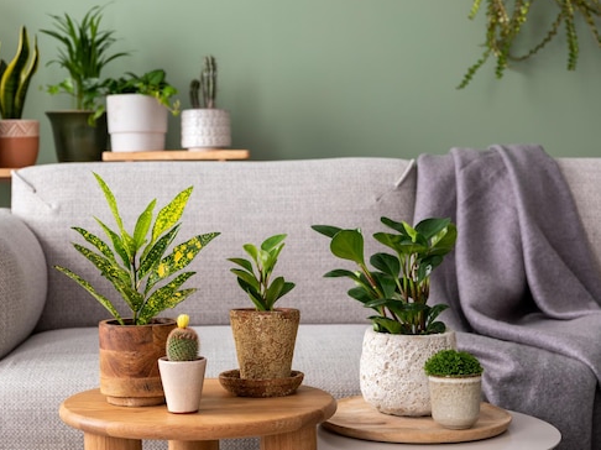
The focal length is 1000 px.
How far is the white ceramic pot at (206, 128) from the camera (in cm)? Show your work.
Edge pixels: (180, 128), (231, 128)
True size ≈ 14.9 cm
Size in the image = 231 − 180 = 51 px
Depth = focal length × true size / size in the image = 1000 × 14.9 / 51 = 292.2 cm
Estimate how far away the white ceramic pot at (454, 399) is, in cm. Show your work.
Edge pixels: (429, 402), (482, 402)
True size ≈ 7.4 cm
Size in the image = 482 − 429 = 53 px
Depth = focal length × true size / size in the image = 1000 × 7.4 / 53 = 139.6 cm
